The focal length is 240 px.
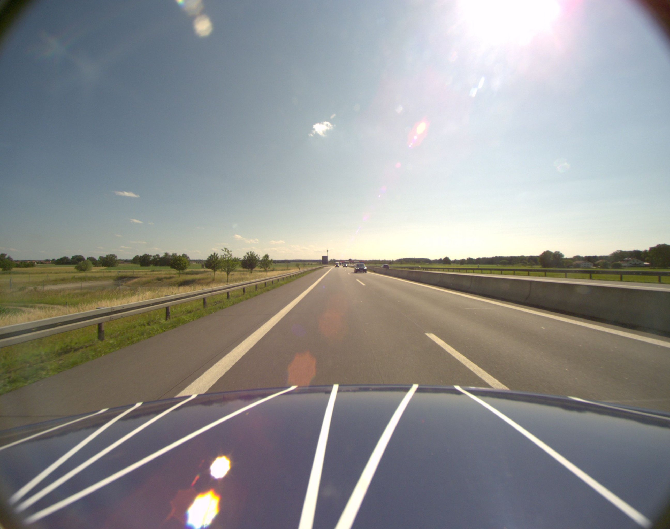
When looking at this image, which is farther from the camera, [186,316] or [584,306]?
[186,316]

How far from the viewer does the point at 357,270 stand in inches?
1671

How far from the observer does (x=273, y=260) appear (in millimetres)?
51711

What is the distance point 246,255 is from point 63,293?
118 ft

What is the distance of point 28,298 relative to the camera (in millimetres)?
28458

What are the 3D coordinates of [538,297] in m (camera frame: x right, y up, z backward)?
(6.51, -0.98, -7.55)

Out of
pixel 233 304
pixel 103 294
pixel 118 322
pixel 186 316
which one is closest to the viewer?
pixel 118 322

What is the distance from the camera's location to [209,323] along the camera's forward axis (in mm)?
7102

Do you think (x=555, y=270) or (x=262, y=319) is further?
(x=555, y=270)

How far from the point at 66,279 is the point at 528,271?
88711 mm

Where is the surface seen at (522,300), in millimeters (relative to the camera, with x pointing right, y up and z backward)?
(6471, -1152, -8165)

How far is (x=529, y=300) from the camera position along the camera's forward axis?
7.88m

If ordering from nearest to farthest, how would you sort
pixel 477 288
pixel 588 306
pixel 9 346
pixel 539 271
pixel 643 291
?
pixel 9 346, pixel 588 306, pixel 477 288, pixel 643 291, pixel 539 271

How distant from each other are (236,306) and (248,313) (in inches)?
76.7

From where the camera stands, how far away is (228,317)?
25.2 ft

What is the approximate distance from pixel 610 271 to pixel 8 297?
6152cm

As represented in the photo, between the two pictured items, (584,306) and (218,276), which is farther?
(218,276)

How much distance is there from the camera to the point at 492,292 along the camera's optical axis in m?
9.84

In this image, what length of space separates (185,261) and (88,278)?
2895 centimetres

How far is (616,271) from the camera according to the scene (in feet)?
54.6

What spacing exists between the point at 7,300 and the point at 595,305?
5043cm

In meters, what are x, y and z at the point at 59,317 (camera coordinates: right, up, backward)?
(-11.32, -2.07, -9.63)

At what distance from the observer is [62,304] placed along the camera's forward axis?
25.6 metres
